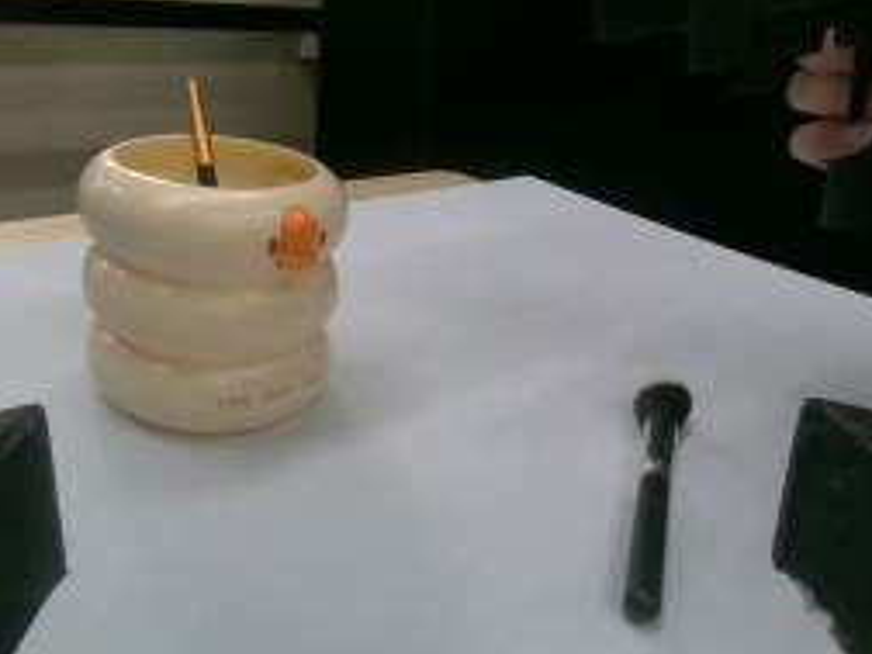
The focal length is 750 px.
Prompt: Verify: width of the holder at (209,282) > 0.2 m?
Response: No

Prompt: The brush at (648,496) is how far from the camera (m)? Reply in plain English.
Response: Close to 0.282 m.

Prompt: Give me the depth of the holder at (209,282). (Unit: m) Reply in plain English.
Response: Somewhere near 0.264 m.

